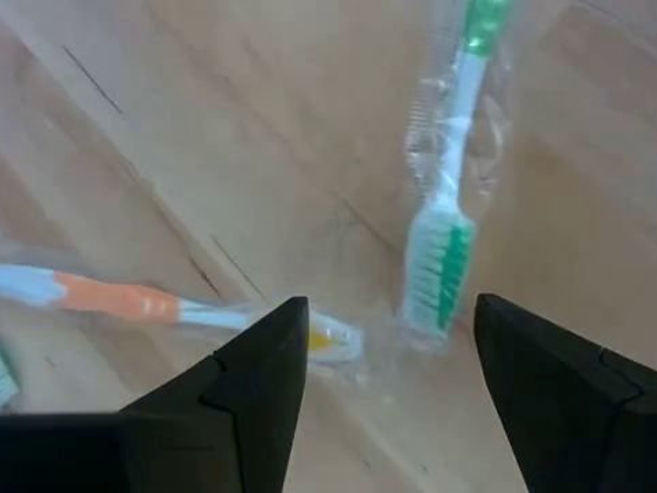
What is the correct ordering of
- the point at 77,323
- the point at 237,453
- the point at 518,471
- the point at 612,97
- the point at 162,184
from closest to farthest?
the point at 237,453 < the point at 612,97 < the point at 518,471 < the point at 162,184 < the point at 77,323

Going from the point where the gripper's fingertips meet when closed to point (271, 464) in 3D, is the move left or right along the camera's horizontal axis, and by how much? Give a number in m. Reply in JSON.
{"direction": "left", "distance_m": 0.027}

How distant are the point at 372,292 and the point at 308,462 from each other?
0.063m

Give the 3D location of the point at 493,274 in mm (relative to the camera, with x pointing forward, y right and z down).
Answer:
(108, 41, 7)

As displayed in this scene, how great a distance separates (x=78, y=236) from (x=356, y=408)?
122 millimetres

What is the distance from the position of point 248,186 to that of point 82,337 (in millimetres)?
102

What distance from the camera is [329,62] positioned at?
118 mm

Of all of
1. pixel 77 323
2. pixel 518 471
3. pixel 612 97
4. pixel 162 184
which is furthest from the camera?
pixel 77 323

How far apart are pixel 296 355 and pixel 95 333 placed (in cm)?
12.2

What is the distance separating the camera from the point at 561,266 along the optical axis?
3.98 inches

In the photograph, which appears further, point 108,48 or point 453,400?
point 108,48

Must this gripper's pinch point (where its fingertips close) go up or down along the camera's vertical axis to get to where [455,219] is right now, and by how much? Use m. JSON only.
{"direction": "up", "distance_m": 0.024}

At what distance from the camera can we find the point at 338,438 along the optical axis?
5.41 inches

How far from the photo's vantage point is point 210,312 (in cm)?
15.1

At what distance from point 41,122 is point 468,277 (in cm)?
16.5

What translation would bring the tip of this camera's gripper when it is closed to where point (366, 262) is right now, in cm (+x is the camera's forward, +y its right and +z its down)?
(1.5, -0.7, -1.4)

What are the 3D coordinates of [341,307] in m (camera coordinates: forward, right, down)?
(0.129, 0.004, 0.018)

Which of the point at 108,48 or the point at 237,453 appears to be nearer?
the point at 237,453

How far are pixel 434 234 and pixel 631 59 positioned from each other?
0.183 feet

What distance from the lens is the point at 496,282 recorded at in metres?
0.108

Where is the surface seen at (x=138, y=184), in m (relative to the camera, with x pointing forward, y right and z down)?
(0.156, -0.064, -0.021)

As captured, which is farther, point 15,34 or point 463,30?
point 15,34

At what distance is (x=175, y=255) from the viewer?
0.154m

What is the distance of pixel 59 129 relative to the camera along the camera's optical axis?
169 mm

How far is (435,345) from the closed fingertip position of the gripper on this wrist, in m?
0.018

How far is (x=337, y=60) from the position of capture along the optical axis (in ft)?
0.385

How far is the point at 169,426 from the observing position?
0.148 feet
